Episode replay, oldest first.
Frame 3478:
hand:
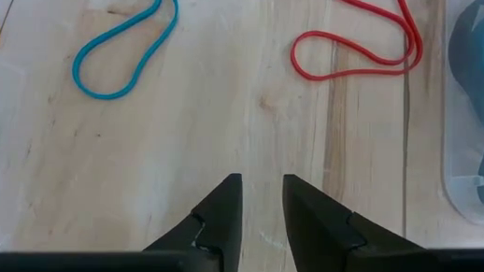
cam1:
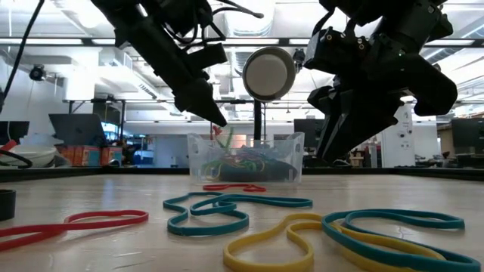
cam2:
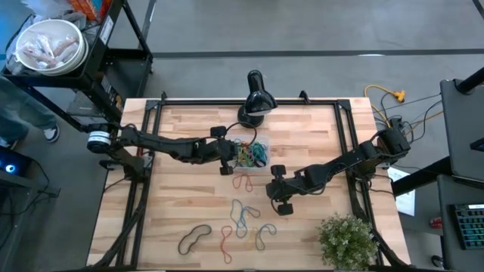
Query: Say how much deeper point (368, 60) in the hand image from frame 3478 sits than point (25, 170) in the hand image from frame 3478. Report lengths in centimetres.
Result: ~3.7 centimeters
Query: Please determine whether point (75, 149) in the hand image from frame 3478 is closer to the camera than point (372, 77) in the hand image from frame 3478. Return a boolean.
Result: true
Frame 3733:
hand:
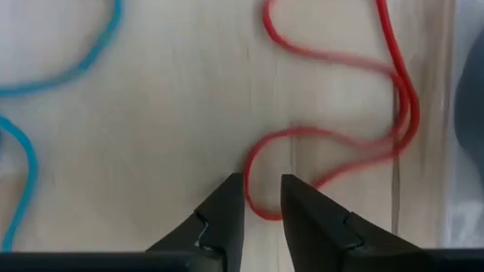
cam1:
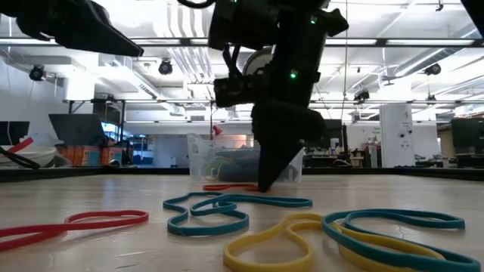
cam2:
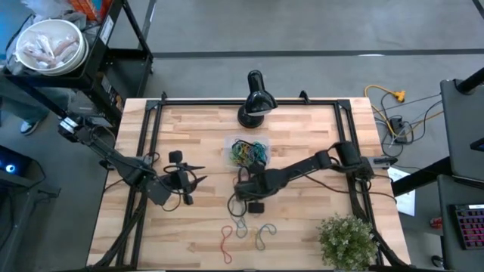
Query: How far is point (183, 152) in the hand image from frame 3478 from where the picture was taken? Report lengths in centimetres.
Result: ~14.4 centimeters
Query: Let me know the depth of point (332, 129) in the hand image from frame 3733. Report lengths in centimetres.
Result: ~11.6 centimeters
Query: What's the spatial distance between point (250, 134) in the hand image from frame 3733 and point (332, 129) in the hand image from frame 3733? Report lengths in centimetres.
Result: ~3.2 centimeters
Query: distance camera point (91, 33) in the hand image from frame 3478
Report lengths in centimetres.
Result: ~15.1 centimeters
